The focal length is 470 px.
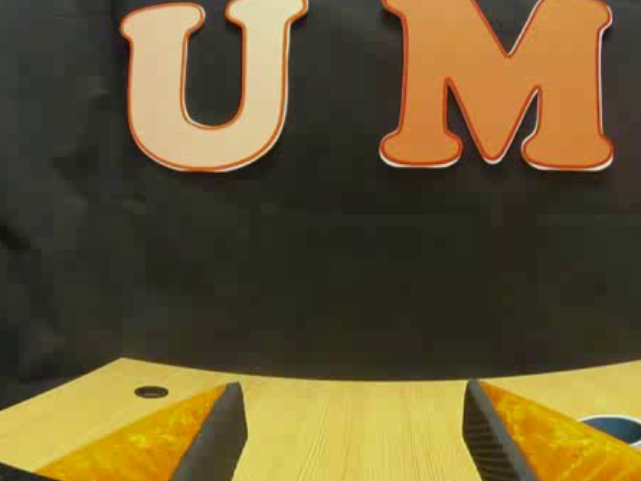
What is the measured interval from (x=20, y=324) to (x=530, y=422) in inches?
33.51

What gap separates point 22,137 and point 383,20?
65.4cm

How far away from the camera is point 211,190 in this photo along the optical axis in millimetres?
700

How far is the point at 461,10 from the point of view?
616mm

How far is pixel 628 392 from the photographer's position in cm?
56.5

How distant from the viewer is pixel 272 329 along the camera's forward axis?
2.376ft

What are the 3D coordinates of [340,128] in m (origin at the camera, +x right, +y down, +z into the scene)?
(0.029, -0.189, 0.672)

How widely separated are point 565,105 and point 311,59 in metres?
0.412

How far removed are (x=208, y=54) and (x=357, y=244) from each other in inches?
16.30

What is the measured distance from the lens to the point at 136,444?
0.104 meters

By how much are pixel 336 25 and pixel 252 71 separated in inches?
6.08

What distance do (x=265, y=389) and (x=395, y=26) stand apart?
2.209 feet

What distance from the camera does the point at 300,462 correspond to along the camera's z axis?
46.7cm

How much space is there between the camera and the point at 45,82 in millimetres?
671

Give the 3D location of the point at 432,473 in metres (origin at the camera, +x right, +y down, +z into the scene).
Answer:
(0.115, 0.290, 0.433)

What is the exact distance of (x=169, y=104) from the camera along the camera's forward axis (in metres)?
0.676

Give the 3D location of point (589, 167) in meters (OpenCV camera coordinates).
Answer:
(0.429, -0.123, 0.639)

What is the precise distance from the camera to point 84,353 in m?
0.736
